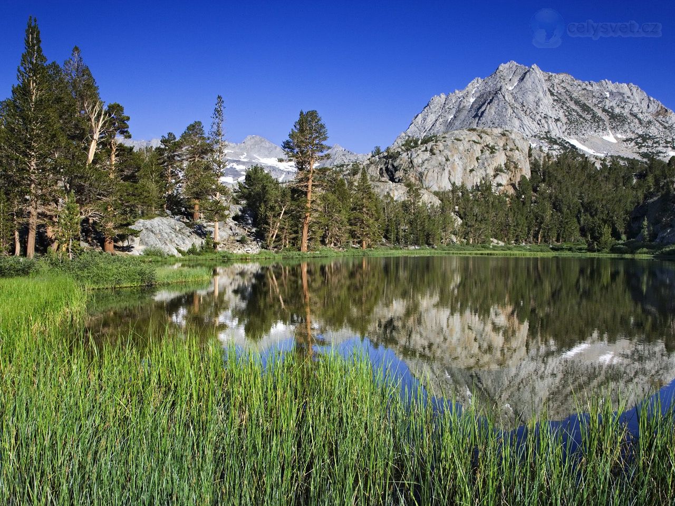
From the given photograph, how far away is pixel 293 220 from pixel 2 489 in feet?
195

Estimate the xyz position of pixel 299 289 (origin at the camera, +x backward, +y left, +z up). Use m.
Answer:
(-24.77, 2.32, -2.19)

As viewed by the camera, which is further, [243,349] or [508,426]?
[243,349]

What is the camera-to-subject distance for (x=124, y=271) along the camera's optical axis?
2425 cm

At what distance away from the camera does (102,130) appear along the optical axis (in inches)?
1586

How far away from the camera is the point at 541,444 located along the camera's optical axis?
4.14m

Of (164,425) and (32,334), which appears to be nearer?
(164,425)

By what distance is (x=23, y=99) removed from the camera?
30094mm

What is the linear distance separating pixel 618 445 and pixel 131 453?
212 inches

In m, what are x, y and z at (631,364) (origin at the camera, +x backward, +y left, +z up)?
(-10.38, -7.46, -2.83)

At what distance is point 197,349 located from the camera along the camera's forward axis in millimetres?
7629

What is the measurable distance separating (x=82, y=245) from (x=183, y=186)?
1807cm

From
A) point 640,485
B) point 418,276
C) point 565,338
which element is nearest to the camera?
point 640,485

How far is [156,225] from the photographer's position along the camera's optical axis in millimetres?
48344

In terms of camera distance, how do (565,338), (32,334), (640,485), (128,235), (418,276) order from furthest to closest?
(128,235)
(418,276)
(565,338)
(32,334)
(640,485)

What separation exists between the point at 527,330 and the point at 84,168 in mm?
34148

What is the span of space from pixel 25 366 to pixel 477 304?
18.2 meters

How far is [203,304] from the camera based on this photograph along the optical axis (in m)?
18.9

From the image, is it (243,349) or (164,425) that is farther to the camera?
(243,349)

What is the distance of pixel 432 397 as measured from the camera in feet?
25.9

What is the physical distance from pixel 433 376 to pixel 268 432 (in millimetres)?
5173

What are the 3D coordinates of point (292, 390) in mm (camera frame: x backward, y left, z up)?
(-5816, 642, -1963)

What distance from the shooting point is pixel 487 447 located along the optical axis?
16.1 feet
